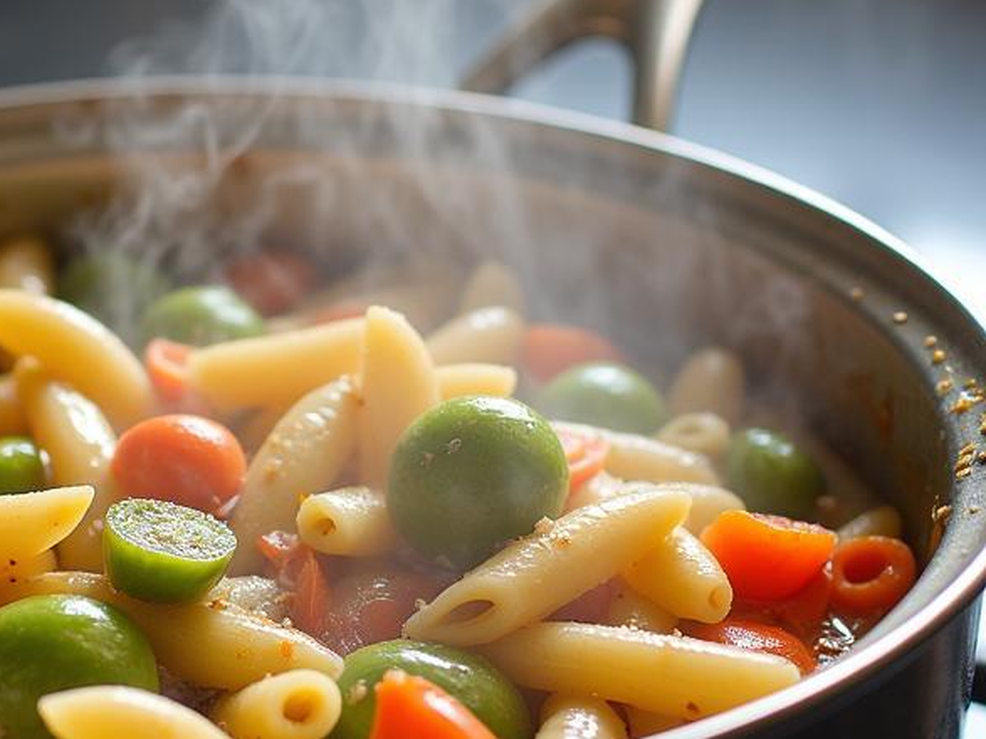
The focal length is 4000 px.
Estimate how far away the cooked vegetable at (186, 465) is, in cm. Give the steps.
Edges: (110, 465), (246, 465)
Actual span ≈ 2.2 cm
Apparent span = 246 - 110 = 136 px
Distance = focal length × actual span / apparent span = 4000 × 2.2 / 136 = 64.7 cm
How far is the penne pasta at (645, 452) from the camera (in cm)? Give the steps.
Edges: (564, 450), (714, 469)
Actual span ≈ 2.5 cm
Apparent span = √((714 - 564)² + (469 - 450)²) = 151 px
Distance = focal length × actual span / apparent span = 4000 × 2.5 / 151 = 66.2 cm
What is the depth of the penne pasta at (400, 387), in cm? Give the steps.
Edges: (390, 309), (384, 489)
Actual span ≈ 2.9 cm
Apparent span = √((390 - 384)² + (489 - 309)²) = 180 px
Distance = focal length × actual span / apparent span = 4000 × 2.9 / 180 = 64.4 cm
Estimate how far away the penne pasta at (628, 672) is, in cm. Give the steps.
Edges: (503, 642), (767, 696)
Actual span ≈ 4.0 cm
Apparent span = √((767 - 503)² + (696 - 642)²) = 269 px
Distance = focal length × actual span / apparent span = 4000 × 4.0 / 269 = 59.5 cm
